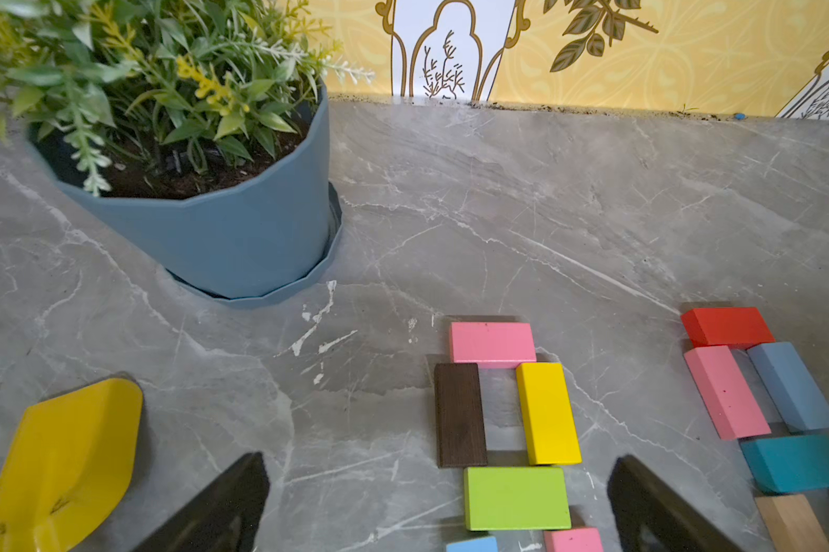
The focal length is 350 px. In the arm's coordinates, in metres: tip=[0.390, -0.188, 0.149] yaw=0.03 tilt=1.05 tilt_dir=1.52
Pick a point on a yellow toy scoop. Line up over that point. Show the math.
Yellow toy scoop: at (68, 464)
Spot straight below the gripper: (402, 497)
Gap right in the image ≈ -0.175 m
Gap up in the image ≈ 0.013 m
Image right, in the arm's axes = (cos(yaw), sin(yaw)) = (cos(0.03), sin(0.03)) = (1.000, 0.030)
Image up, in the arm's axes = (-sin(yaw), cos(yaw)) = (-0.030, 1.000)
Move = gap right × image right + gap up × image up = -0.175 × (1.000, 0.030) + 0.013 × (-0.030, 1.000) = (-0.175, 0.008) m
Goal = tip + move = (0.390, -0.188) + (-0.175, 0.008) = (0.215, -0.180) m
Distance to move = √((-0.175)² + 0.008²) = 0.175 m
Already lined up (within 0.02 m)? 0.175 ≥ 0.02, so no
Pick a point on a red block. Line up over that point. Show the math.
Red block: at (714, 327)
Spot straight below the gripper: (402, 497)
Gap right in the image ≈ 0.244 m
Gap up in the image ≈ 0.109 m
Image right, in the arm's axes = (cos(yaw), sin(yaw)) = (cos(0.03), sin(0.03)) = (1.000, 0.030)
Image up, in the arm's axes = (-sin(yaw), cos(yaw)) = (-0.030, 1.000)
Move = gap right × image right + gap up × image up = 0.244 × (1.000, 0.030) + 0.109 × (-0.030, 1.000) = (0.241, 0.116) m
Goal = tip + move = (0.390, -0.188) + (0.241, 0.116) = (0.631, -0.072) m
Distance to move = √(0.241² + 0.116²) = 0.267 m
Already lined up (within 0.02 m)? 0.267 ≥ 0.02, so no
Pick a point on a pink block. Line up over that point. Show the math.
Pink block: at (739, 421)
Spot straight below the gripper: (402, 497)
Gap right in the image ≈ 0.235 m
Gap up in the image ≈ 0.043 m
Image right, in the arm's axes = (cos(yaw), sin(yaw)) = (cos(0.03), sin(0.03)) = (1.000, 0.030)
Image up, in the arm's axes = (-sin(yaw), cos(yaw)) = (-0.030, 1.000)
Move = gap right × image right + gap up × image up = 0.235 × (1.000, 0.030) + 0.043 × (-0.030, 1.000) = (0.234, 0.050) m
Goal = tip + move = (0.390, -0.188) + (0.234, 0.050) = (0.624, -0.138) m
Distance to move = √(0.234² + 0.050²) = 0.239 m
Already lined up (within 0.02 m)? 0.239 ≥ 0.02, so no
